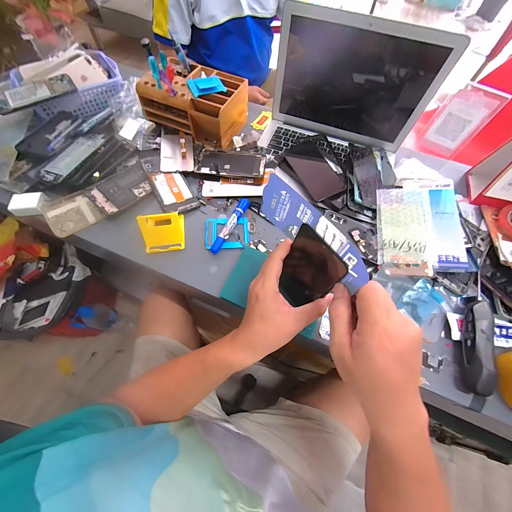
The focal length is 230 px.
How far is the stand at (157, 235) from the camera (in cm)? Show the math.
Edges: (136, 220), (184, 221)
Real size parallel to the image plane ~ 8.9 cm
Size in the image = sqrt((184 - 136)**2 + (221 - 220)**2) = 48 px
Distance from the camera = focal length * real size / size in the image = 230 * 8.9 / 48 = 42.6 cm
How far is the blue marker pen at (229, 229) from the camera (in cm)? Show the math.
Edges: (247, 198), (211, 253)
Real size parallel to the image plane ~ 12.7 cm
Size in the image = sqrt((247 - 211)**2 + (253 - 198)**2) = 66 px
Distance from the camera = focal length * real size / size in the image = 230 * 12.7 / 66 = 44.3 cm
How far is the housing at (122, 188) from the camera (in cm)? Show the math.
Edges: (92, 203), (146, 173)
Real size parallel to the image plane ~ 12.6 cm
Size in the image = sqrt((146 - 92)**2 + (203 - 173)**2) = 62 px
Distance from the camera = focal length * real size / size in the image = 230 * 12.6 / 62 = 46.7 cm
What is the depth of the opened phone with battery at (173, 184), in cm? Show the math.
Edges: (152, 156), (185, 213)
Real size parallel to the image plane ~ 13.9 cm
Size in the image = sqrt((185 - 152)**2 + (213 - 156)**2) = 66 px
Distance from the camera = focal length * real size / size in the image = 230 * 13.9 / 66 = 48.4 cm
